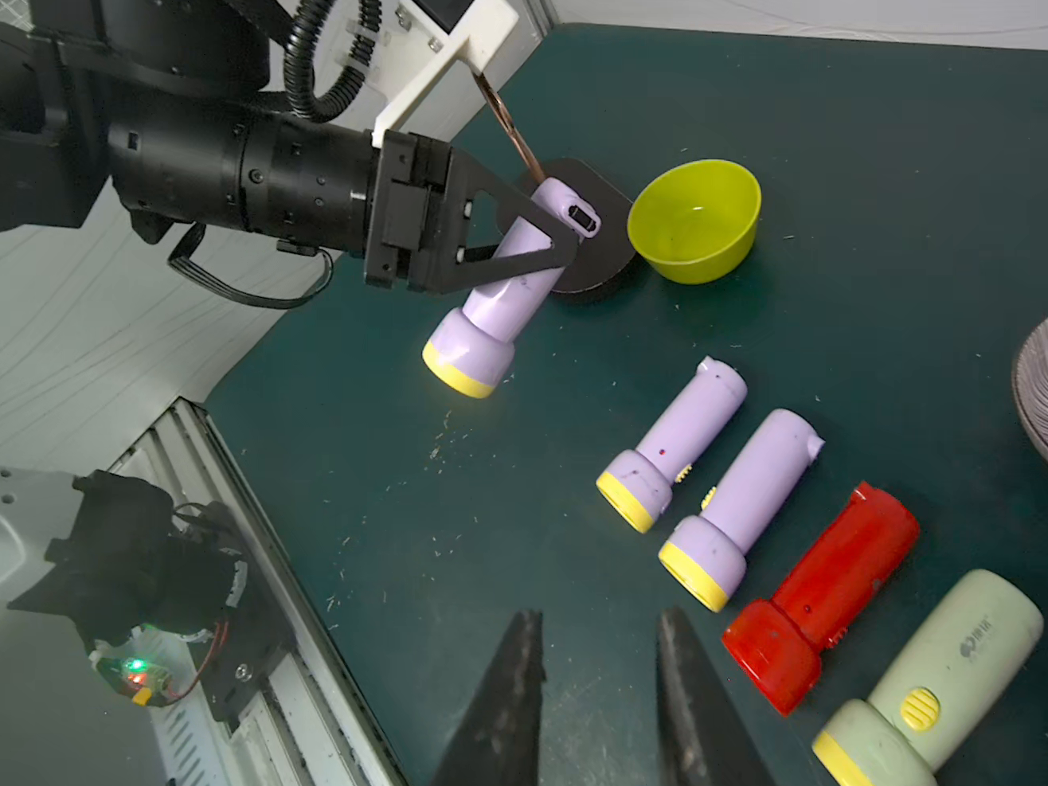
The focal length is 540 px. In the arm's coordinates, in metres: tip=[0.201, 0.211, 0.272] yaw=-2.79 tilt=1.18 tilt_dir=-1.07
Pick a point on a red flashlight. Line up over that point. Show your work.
Red flashlight: pixel (780, 635)
Spot straight below the gripper: (762, 754)
Error right in the image ≈ 0.023 m
Error up in the image ≈ 0.045 m
Image right, in the arm's axes = (cos(yaw), sin(yaw)) = (cos(-2.79), sin(-2.79)) = (-0.939, -0.344)
Image up, in the arm's axes = (-sin(yaw), cos(yaw)) = (0.344, -0.939)
Move = error right * image right + error up * image up = 0.023 * (-0.939, -0.344) + 0.045 * (0.344, -0.939) = (-0.006, -0.050) m
New position = tip + move = (0.201, 0.211) + (-0.006, -0.050) = (0.195, 0.161) m
Length of the move = sqrt((-0.006)^2 + (-0.050)^2) = 0.050 m
Already lined up (within 0.02 m)? 0.050 >= 0.02, so no
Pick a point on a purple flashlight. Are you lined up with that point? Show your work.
Purple flashlight: pixel (706, 549)
Spot straight below the gripper: (762, 754)
Error right in the image ≈ -0.010 m
Error up in the image ≈ 0.089 m
Image right, in the arm's axes = (cos(yaw), sin(yaw)) = (cos(-2.79), sin(-2.79)) = (-0.939, -0.344)
Image up, in the arm's axes = (-sin(yaw), cos(yaw)) = (0.344, -0.939)
Move = error right * image right + error up * image up = -0.010 * (-0.939, -0.344) + 0.089 * (0.344, -0.939) = (0.040, -0.080) m
New position = tip + move = (0.201, 0.211) + (0.040, -0.080) = (0.241, 0.131) m
Length of the move = sqrt(0.040^2 + (-0.080)^2) = 0.089 m
Lined up (within 0.02 m)? 0.089 >= 0.02, so no
